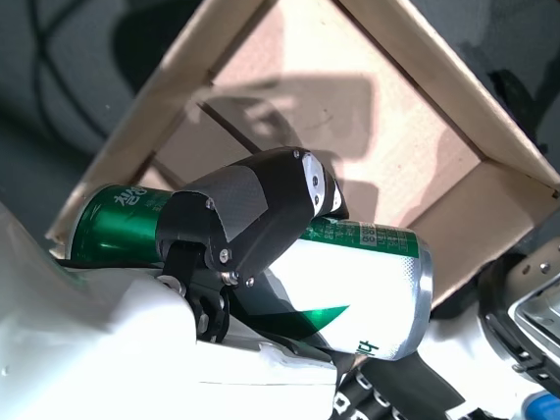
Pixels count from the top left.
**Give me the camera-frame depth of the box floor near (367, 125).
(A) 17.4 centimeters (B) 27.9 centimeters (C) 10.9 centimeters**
B

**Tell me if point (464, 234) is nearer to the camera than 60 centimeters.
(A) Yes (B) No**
A

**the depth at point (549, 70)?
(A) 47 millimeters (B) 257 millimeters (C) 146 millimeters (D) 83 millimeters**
B

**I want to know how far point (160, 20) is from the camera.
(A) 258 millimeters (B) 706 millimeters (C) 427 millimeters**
A

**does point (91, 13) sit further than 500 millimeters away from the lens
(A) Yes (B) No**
B

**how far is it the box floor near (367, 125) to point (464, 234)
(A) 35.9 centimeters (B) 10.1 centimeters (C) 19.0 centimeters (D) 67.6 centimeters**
B

